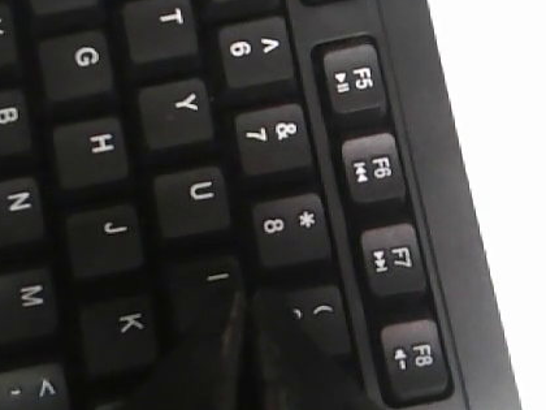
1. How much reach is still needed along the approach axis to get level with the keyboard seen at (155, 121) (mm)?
29 millimeters.
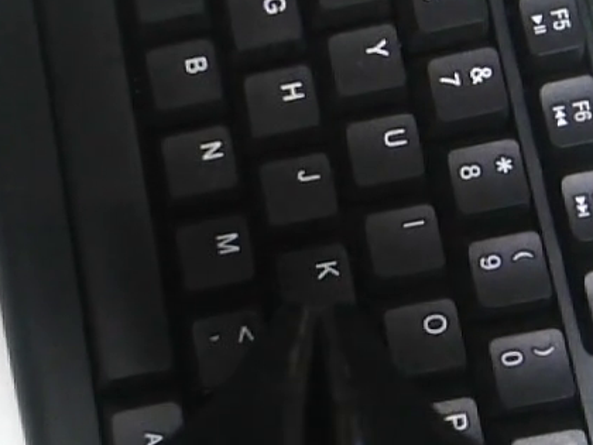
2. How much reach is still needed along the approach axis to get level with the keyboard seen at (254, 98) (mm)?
41 millimeters.
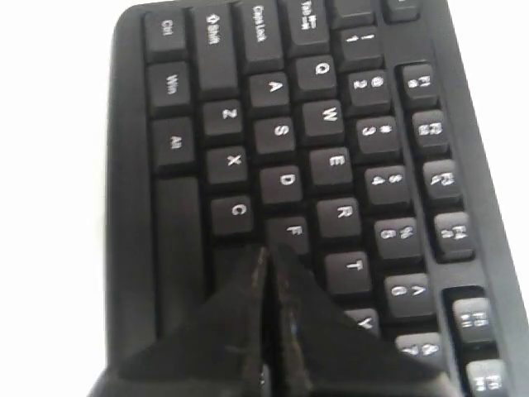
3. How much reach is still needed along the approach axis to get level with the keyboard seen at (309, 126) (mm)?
48 millimeters.
